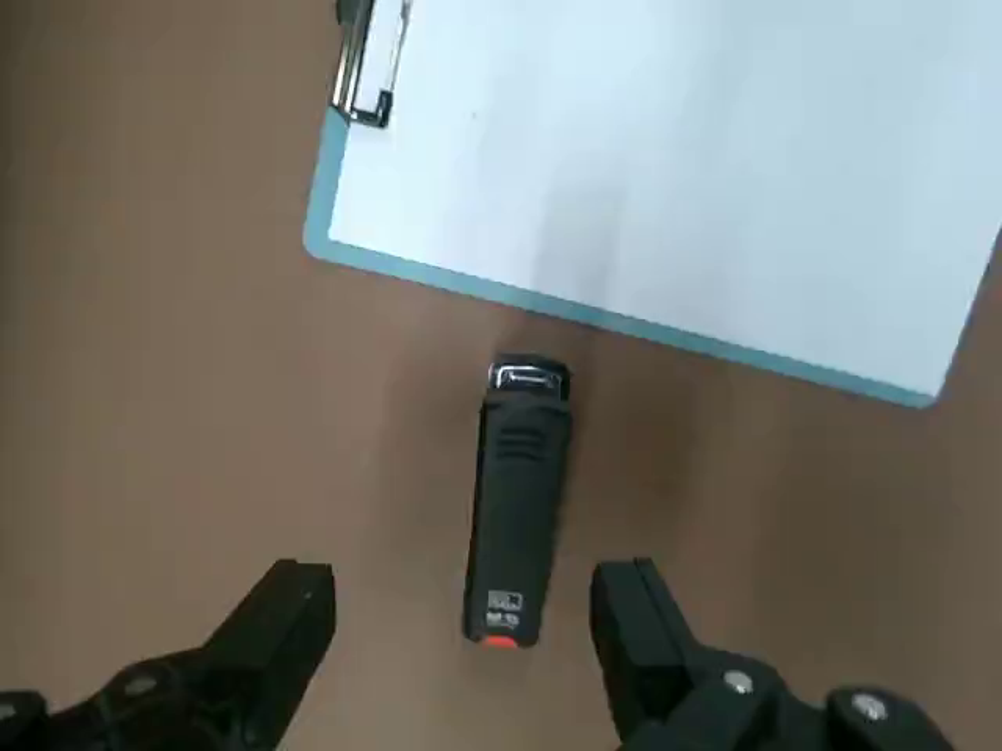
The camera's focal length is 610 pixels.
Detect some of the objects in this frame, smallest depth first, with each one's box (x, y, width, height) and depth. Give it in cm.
white paper sheet: [330, 0, 672, 394], 27.3 cm
blue clipboard: [304, 106, 632, 301], 28.5 cm

